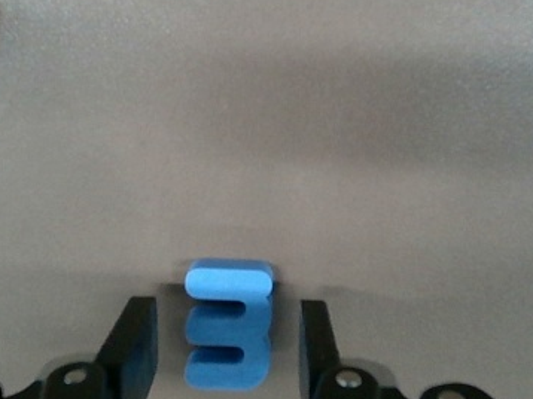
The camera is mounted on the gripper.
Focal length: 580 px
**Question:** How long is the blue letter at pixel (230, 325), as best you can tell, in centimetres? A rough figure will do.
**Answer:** 4 centimetres

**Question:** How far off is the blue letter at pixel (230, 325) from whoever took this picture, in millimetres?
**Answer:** 161 millimetres

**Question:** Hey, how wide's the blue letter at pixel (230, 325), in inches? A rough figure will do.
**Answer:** 1 inch

